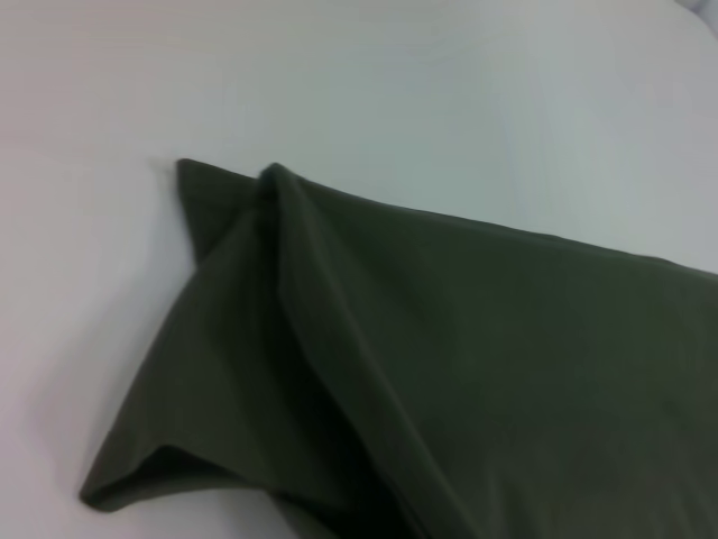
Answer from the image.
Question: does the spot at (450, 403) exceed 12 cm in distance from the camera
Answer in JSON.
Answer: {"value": true}

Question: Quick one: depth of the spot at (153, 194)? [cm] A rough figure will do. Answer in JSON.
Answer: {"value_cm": 28}

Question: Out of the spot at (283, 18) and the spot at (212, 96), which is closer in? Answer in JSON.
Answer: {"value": "spot at (212, 96)"}

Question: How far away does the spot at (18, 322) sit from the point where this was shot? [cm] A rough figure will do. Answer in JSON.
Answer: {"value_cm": 23}

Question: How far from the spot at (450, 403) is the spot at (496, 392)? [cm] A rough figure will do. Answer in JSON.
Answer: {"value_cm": 3}

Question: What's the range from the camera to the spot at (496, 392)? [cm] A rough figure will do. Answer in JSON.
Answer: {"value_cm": 31}

